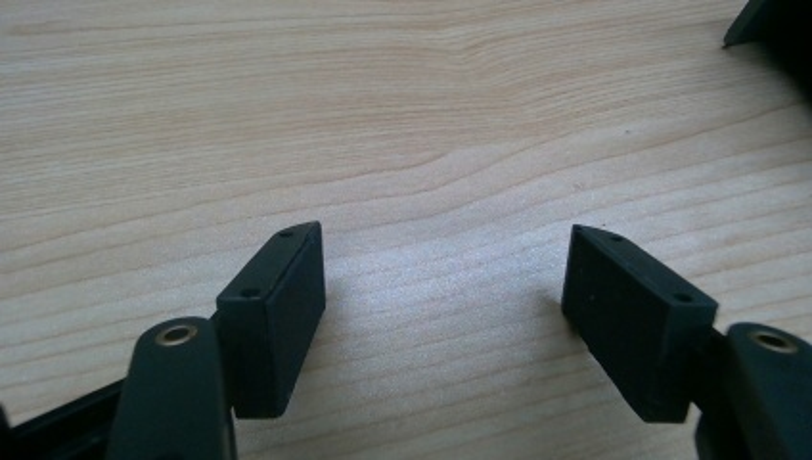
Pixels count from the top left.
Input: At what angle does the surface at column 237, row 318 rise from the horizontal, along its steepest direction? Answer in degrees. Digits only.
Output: 43
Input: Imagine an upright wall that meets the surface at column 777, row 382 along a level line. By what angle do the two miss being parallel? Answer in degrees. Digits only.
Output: 52
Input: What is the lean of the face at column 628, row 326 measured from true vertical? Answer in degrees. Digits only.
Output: 4
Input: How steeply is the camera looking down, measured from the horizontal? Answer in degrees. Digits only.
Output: 62
